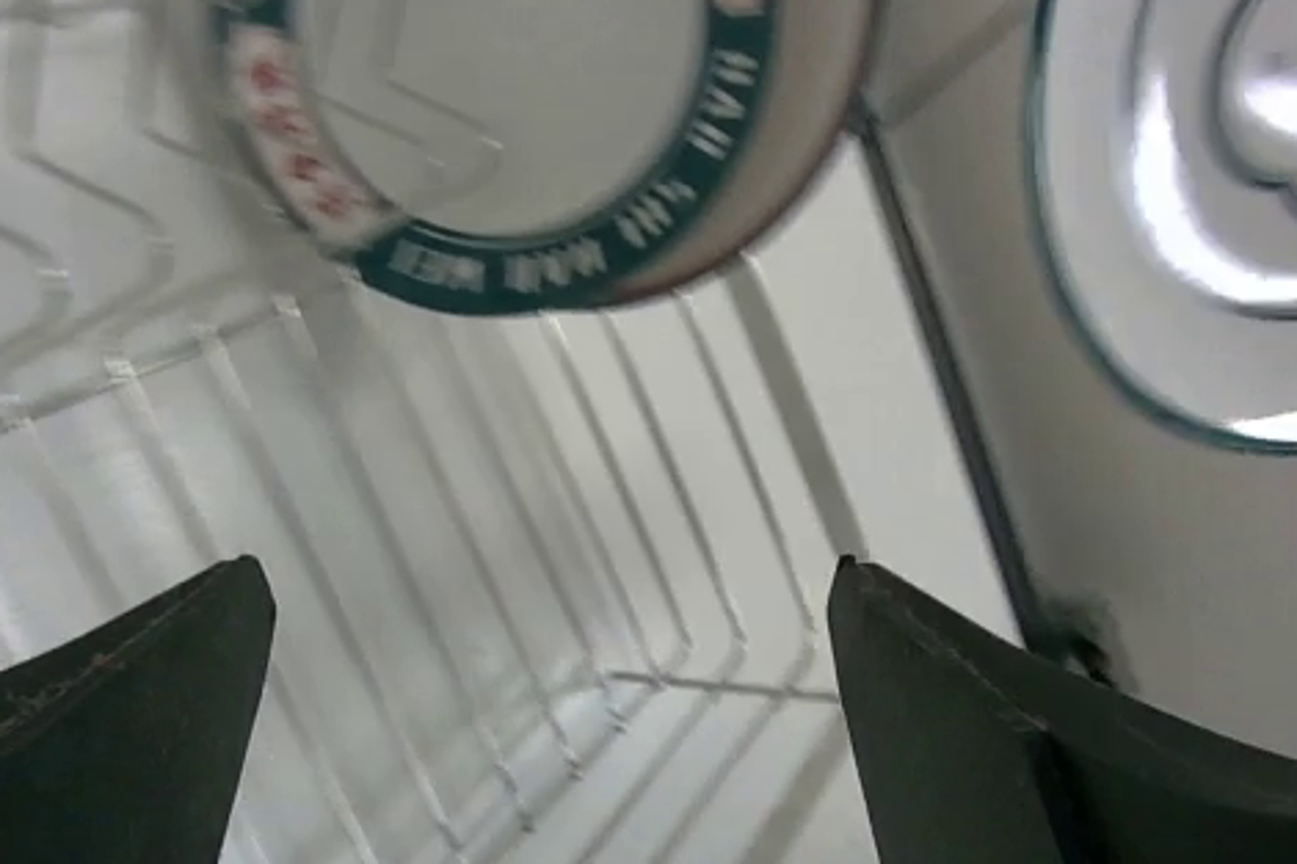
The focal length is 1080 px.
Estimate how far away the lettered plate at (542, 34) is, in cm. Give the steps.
True size ≈ 20.4 cm
Opposite edges: (219, 51), (867, 51)
Apparent size = 867 - 219 = 648 px
Distance from the camera = focal length × true size / apparent size = 1080 × 20.4 / 648 = 34.0 cm
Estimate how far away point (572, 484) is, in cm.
45.7
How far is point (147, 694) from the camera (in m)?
0.111
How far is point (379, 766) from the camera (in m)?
0.358
